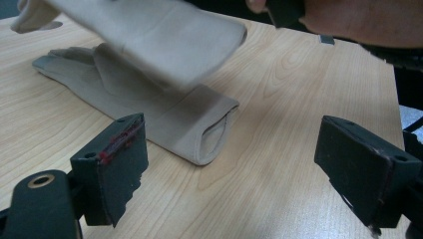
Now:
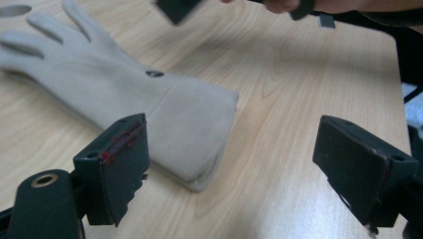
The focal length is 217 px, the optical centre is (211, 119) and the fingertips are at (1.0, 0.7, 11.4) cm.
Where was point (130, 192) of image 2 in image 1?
[143, 142]
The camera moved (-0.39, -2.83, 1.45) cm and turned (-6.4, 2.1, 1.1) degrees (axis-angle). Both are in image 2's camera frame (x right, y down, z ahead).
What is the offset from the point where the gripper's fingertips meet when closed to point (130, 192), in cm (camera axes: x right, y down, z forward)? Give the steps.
In image 1: (143, 142)
Lens distortion: small
Without the rotation = (143, 142) rotated by (6.4, -2.1, -1.1) degrees = (135, 119)
Disparity in y = 119 - 192 = -73 px
Pixels from centre = 119 - 119 = 0 px
Depth = (focal length · move down - pixels from centre · move ahead) / disparity = (217 · (-2.83) - 0 · 1.45) / (-73) = (-614.11 - 0) / (-73) = -614.11 / (-73) = 8.4 cm
Right of the camera = (x - centre x) · depth / focal length = (130 - 211) · 8.4 / 217 = -3.1 cm
Down from the camera = (y - centre y) · depth / focal length = (192 - 119) · 8.4 / 217 = 2.8 cm
Offset = (right, down, depth) - fingertips = (-3.1, 2.8, 8.4) - (1.0, 0.7, 11.4) = (-4.1, 2.1, -3.0) cm
Between the fingers? maybe
